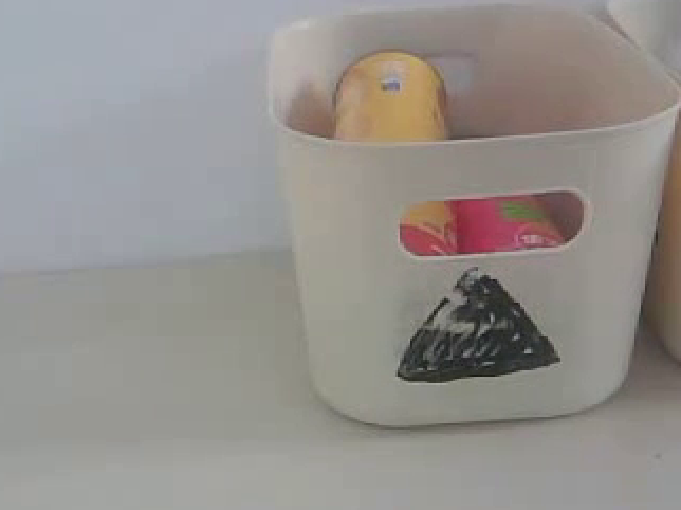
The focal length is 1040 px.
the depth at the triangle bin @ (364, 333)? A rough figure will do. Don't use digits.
four hundred seventy-five millimetres
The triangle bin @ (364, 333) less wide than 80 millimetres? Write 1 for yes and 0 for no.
0
